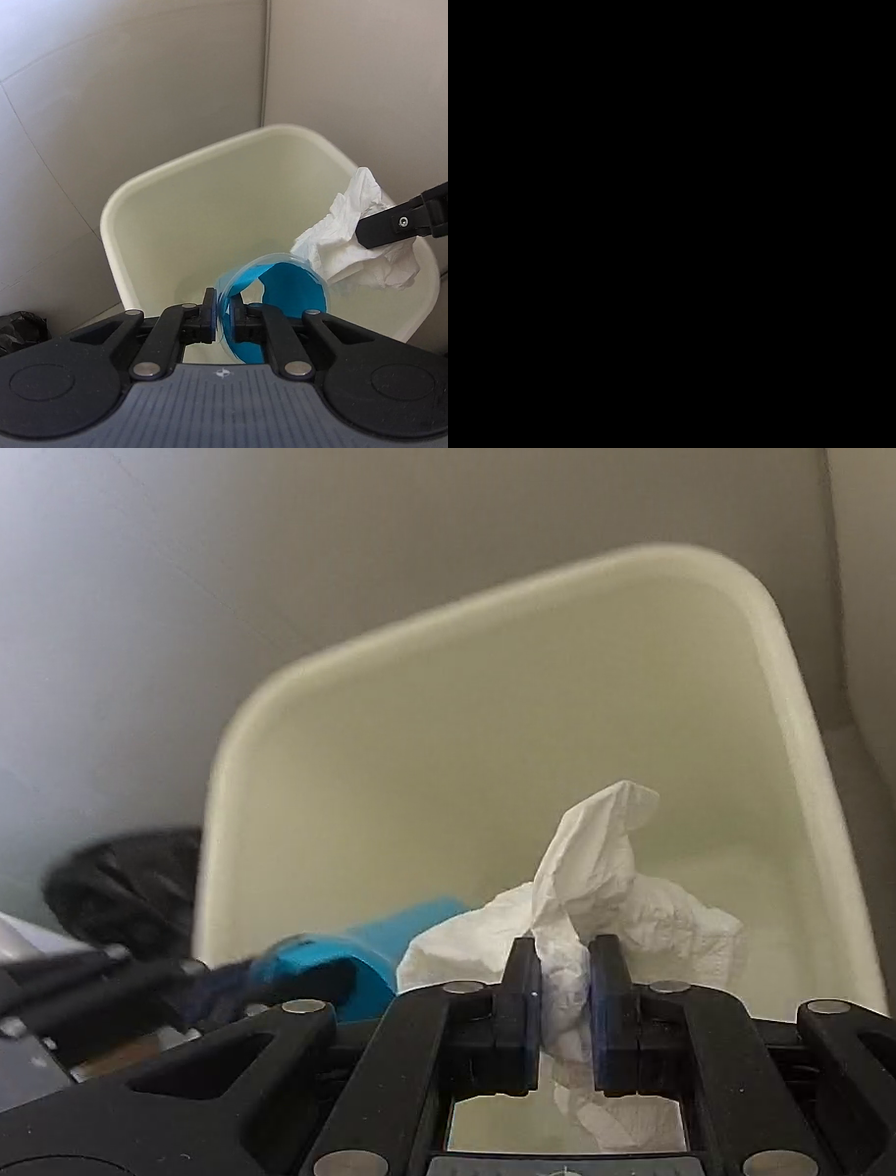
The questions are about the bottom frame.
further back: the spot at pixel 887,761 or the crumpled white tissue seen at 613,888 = spot at pixel 887,761
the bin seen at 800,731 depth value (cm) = 18.0
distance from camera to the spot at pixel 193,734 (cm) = 53.3
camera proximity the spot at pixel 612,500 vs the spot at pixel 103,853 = spot at pixel 612,500
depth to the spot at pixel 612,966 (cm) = 10.9
